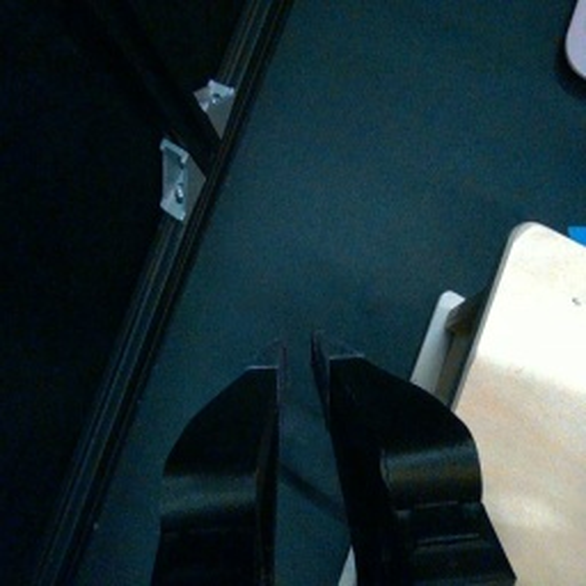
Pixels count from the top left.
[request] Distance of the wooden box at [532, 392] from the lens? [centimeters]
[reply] Somewhere near 11.4 centimeters.
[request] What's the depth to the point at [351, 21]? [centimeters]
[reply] 25.5 centimeters from the camera.
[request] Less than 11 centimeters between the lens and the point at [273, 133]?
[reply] no
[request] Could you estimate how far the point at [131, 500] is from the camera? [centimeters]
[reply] It's 24.1 centimeters away.
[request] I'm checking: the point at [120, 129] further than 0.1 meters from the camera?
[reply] yes
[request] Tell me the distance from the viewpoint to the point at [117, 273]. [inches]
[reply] 9.0 inches.
